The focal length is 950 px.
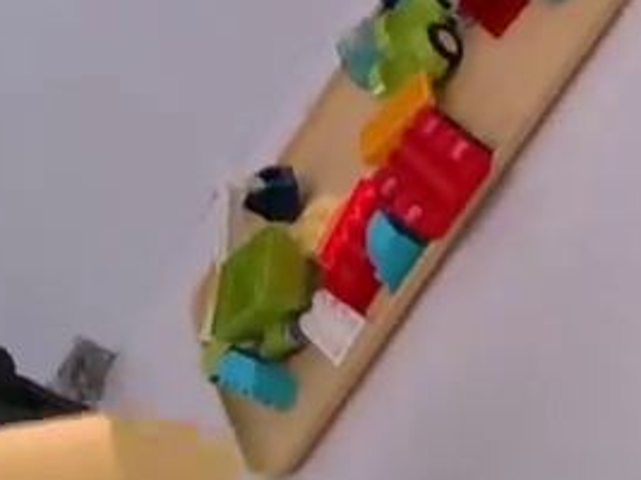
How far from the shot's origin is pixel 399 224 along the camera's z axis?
0.532 meters

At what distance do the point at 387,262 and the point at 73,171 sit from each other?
0.413 meters

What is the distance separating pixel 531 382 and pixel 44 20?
0.547m

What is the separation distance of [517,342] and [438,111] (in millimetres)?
172

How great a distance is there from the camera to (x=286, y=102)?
83.9 cm

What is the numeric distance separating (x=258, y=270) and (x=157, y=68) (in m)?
0.286

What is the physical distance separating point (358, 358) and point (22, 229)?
1.429 feet

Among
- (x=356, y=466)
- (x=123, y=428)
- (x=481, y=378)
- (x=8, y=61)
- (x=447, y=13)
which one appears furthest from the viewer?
(x=8, y=61)

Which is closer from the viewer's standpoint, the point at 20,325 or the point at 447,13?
the point at 447,13

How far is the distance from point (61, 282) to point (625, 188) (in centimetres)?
59.3

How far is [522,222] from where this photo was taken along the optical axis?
0.486 m

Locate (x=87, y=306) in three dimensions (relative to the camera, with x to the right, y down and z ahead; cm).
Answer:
(-21.7, 6.3, 90.0)

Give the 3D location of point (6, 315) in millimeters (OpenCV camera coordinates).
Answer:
(-285, 70, 878)

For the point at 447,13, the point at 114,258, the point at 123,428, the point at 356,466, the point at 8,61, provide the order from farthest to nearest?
the point at 114,258 > the point at 8,61 > the point at 447,13 > the point at 356,466 > the point at 123,428

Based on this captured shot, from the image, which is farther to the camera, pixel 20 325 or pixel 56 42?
pixel 20 325

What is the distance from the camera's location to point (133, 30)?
0.815 meters

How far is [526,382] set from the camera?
0.427m

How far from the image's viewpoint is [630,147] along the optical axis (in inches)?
17.44

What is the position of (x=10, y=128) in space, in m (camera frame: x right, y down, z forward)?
(-0.259, -0.092, 0.822)

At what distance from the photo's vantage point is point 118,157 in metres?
0.853

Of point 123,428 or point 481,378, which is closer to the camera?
point 123,428

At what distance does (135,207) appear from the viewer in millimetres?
874

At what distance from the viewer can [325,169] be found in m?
0.709
